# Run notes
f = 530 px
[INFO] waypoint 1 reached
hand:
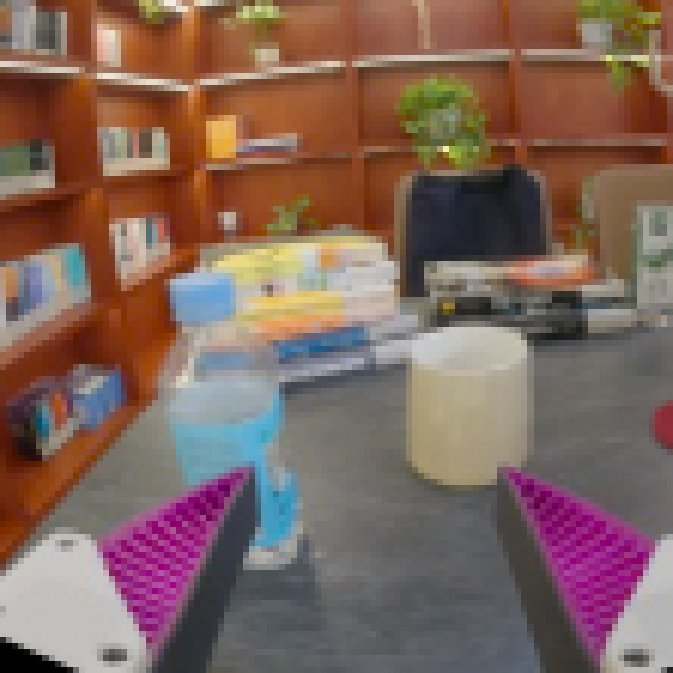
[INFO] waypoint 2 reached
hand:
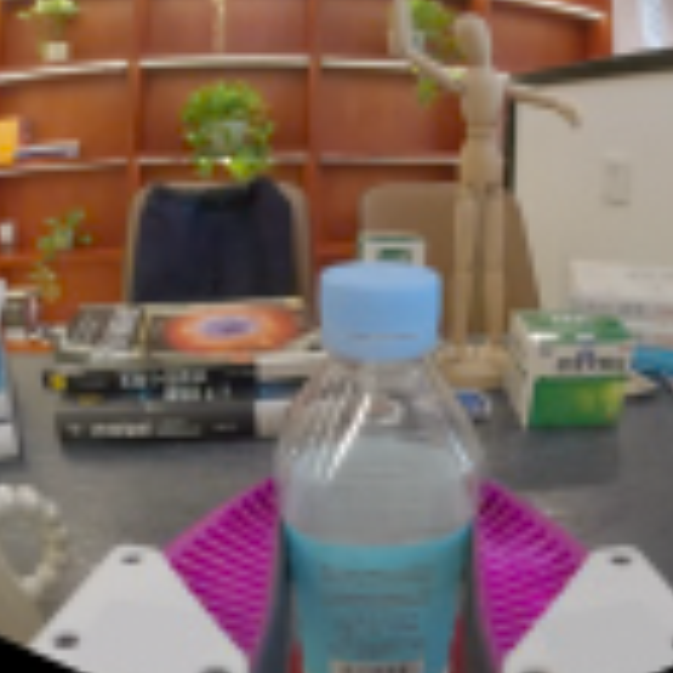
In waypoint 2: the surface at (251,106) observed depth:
80.7 in.
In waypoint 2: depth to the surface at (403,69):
89.3 in.
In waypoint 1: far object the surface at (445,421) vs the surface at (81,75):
The surface at (81,75).
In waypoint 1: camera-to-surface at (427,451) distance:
13.5 in.
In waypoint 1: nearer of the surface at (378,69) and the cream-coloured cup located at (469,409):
The cream-coloured cup located at (469,409).
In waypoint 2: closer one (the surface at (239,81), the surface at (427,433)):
The surface at (427,433).
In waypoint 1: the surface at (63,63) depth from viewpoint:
58.5 in.
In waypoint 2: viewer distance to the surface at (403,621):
5.0 in.
